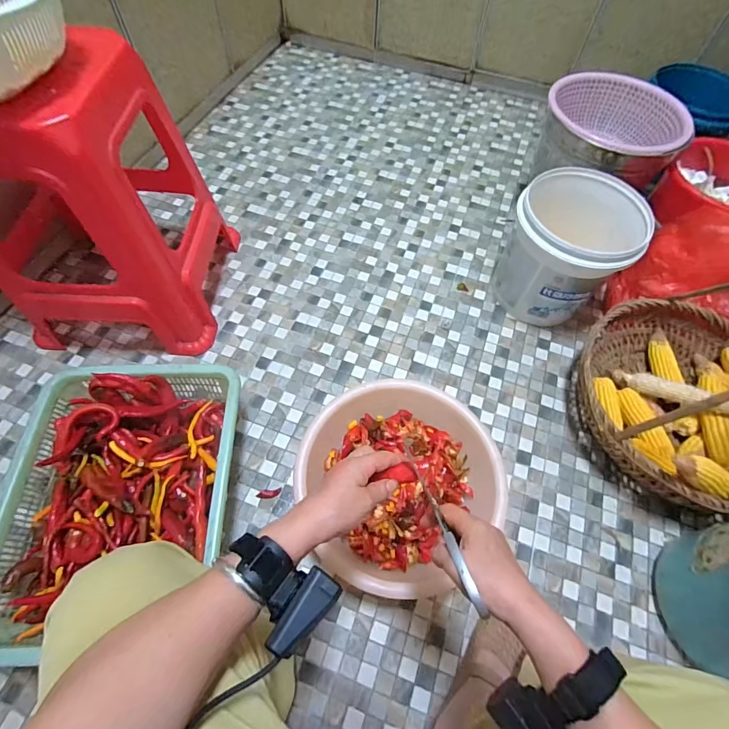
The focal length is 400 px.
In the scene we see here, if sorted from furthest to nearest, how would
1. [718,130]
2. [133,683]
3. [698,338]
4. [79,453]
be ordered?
1. [718,130]
2. [698,338]
3. [79,453]
4. [133,683]

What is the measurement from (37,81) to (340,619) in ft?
3.019

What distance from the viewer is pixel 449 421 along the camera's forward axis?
0.765m

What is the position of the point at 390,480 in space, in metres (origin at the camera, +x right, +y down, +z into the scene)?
(0.028, 0.125, 0.429)

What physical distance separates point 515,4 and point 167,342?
144.1 cm

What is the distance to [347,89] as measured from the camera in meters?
1.394

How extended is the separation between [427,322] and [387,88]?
995mm

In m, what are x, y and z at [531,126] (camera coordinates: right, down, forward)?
(0.560, -0.797, 1.332)

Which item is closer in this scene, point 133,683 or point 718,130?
point 133,683

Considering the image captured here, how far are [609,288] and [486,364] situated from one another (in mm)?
390

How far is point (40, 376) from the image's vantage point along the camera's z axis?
84.2cm

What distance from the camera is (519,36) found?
1.292 meters

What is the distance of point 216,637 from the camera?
0.308m

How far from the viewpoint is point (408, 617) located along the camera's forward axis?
2.190ft

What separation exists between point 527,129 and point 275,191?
870 millimetres

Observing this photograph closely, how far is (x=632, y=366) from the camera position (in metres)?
0.902

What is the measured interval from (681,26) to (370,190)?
0.990 metres

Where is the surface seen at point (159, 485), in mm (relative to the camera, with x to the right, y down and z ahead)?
(-345, 203, 667)

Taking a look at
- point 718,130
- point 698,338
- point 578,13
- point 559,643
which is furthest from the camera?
point 578,13

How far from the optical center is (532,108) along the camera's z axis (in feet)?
4.511

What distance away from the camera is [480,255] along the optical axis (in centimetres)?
107.1

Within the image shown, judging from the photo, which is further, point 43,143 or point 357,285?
point 357,285

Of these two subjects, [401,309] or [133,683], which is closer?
[133,683]
